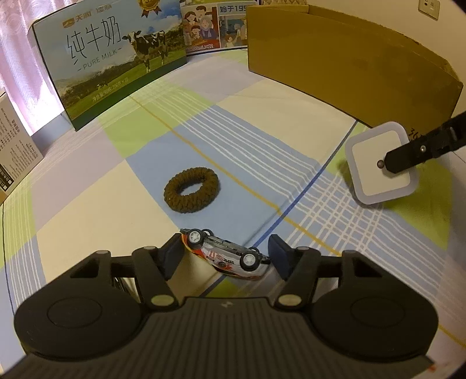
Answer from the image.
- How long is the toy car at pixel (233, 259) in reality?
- 0.059 m
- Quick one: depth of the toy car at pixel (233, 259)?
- 0.129 m
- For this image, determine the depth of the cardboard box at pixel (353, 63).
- 0.210 m
